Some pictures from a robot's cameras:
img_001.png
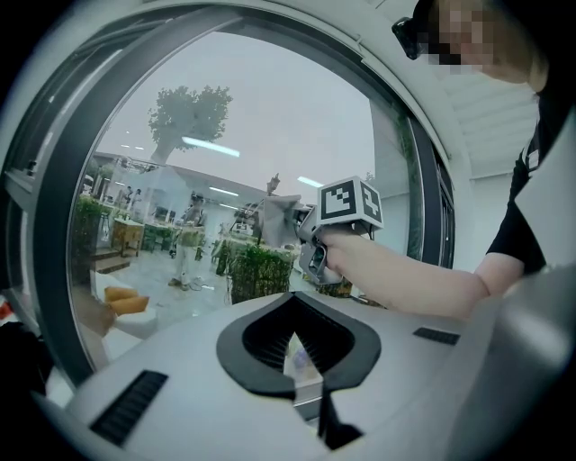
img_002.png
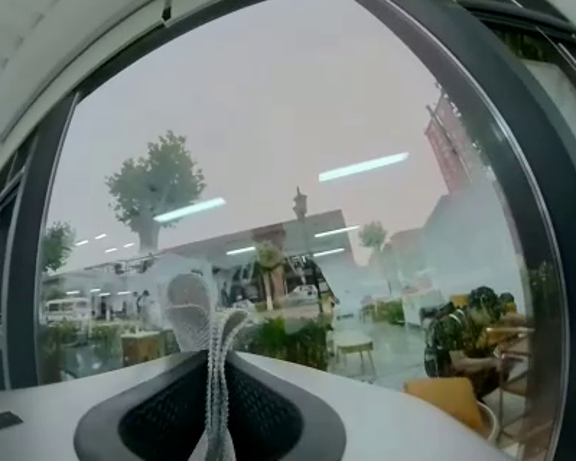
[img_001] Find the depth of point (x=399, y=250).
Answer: That's 30.8 inches.
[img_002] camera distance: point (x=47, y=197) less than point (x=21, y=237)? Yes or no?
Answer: no
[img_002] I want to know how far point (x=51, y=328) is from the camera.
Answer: Around 19.3 inches.
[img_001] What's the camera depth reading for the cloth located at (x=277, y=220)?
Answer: The depth is 11.7 inches.
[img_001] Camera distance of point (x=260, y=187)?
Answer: That's 24.1 inches.
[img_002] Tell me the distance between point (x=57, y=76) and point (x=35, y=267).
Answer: Approximately 43.2 inches.
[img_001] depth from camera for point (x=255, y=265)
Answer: Around 21.2 inches.
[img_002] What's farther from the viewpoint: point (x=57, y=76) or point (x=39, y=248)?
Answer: The more distant is point (x=57, y=76).
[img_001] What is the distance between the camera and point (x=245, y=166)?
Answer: 23.1 inches from the camera.
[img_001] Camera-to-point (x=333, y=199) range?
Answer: It's roughly 7.3 inches from the lens.
